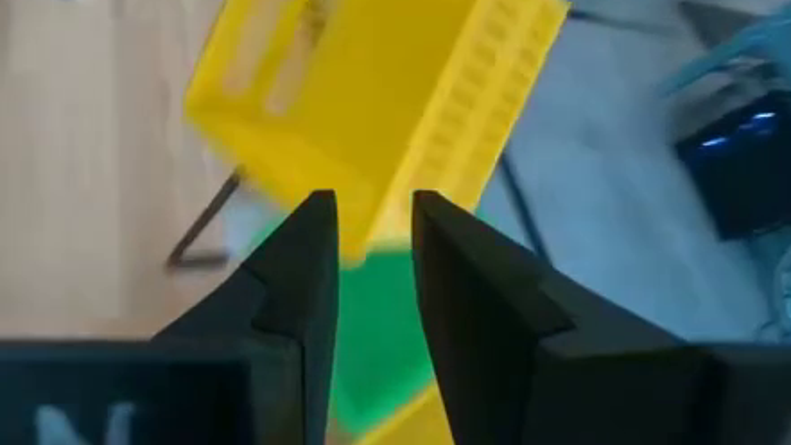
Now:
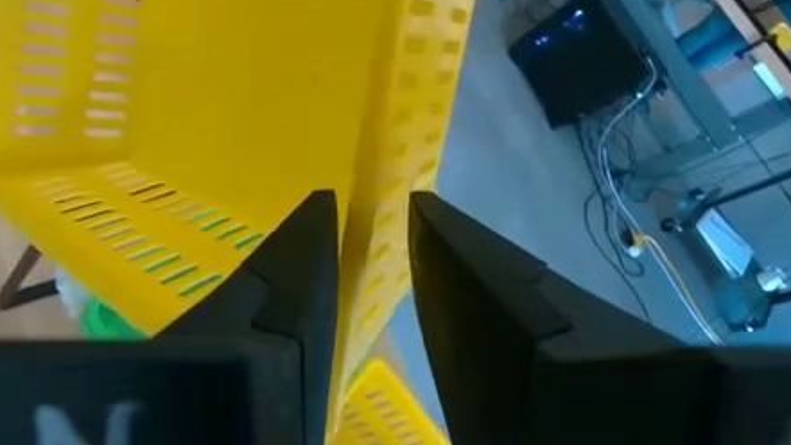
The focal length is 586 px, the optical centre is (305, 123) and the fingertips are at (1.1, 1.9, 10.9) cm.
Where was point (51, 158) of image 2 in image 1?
[242, 112]
